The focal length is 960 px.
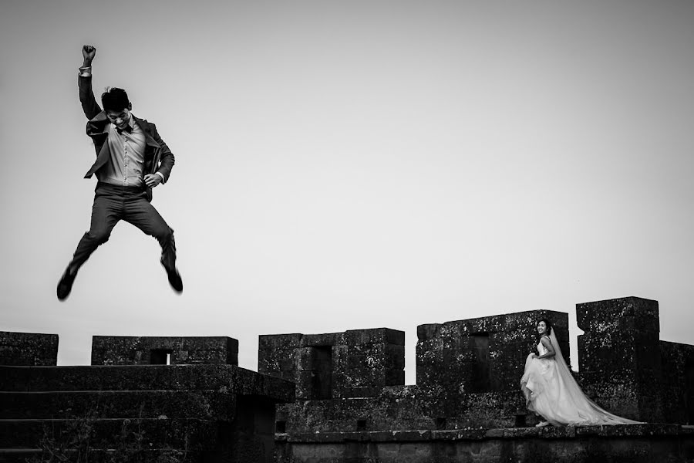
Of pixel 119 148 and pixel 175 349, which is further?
pixel 175 349

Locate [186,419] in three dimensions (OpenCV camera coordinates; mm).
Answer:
(-1291, 1508, 7715)

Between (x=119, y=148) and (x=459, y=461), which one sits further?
(x=459, y=461)

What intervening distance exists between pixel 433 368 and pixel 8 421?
8.65 metres

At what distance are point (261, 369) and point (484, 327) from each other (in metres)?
4.25

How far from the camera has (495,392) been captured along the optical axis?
47.6 ft

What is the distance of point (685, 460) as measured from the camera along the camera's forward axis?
41.1 feet

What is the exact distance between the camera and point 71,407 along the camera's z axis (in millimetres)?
8000

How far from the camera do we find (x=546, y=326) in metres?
13.4

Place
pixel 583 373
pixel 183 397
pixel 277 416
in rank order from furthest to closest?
pixel 277 416 > pixel 583 373 > pixel 183 397

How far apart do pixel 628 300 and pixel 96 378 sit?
7.91 m

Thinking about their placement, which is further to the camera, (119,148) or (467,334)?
(467,334)

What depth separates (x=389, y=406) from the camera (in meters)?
15.6

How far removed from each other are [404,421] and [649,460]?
428cm

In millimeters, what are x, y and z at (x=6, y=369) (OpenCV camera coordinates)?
(-2990, 1209, 8438)

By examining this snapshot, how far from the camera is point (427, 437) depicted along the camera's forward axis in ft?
47.9

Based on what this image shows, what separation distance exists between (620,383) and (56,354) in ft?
25.0

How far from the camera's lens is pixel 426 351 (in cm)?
1550

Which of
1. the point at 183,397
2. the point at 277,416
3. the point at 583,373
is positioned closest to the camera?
the point at 183,397

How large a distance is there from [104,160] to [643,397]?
26.8ft

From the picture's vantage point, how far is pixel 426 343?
15.5 metres

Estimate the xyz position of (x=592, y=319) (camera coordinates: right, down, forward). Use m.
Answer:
(3.51, 1.25, 13.73)

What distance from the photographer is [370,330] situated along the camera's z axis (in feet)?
52.3
